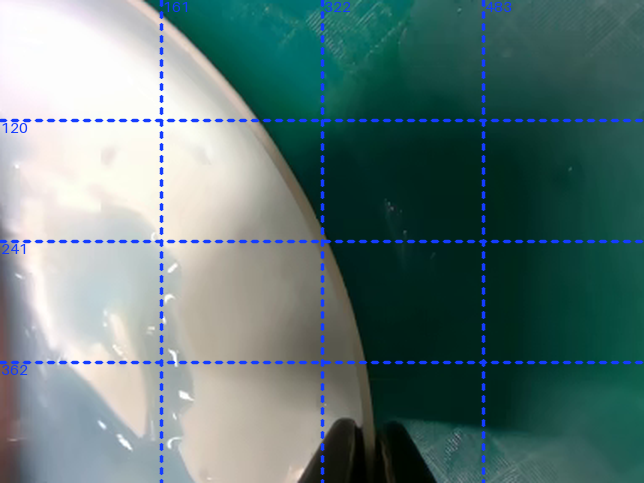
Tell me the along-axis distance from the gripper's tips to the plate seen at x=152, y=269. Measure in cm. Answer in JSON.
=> {"result_cm": 3.0}
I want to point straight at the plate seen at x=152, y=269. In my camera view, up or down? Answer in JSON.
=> {"result": "up"}
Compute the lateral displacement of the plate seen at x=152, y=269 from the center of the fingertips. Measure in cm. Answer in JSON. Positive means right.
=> {"right_cm": -4.5}
